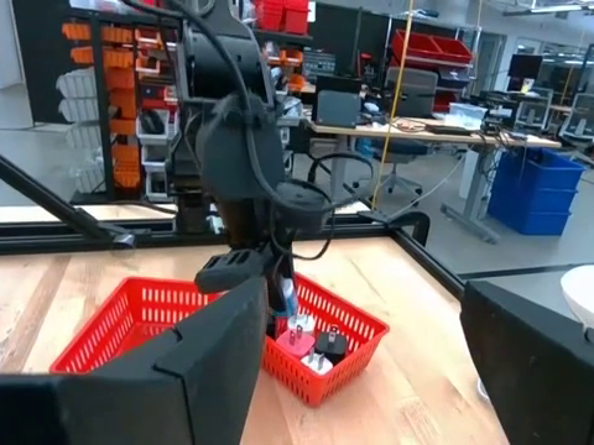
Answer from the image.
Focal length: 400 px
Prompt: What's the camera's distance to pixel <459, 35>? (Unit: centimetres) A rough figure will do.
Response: About 480 cm.

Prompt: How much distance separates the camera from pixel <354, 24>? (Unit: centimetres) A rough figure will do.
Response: About 437 cm.

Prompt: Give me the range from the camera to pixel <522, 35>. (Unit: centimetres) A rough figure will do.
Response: About 468 cm.

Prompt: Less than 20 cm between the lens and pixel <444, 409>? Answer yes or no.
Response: No.

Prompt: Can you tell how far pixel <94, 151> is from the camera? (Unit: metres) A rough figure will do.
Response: About 2.66 m.

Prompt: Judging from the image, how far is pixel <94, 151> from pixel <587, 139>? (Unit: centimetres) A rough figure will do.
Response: About 527 cm.

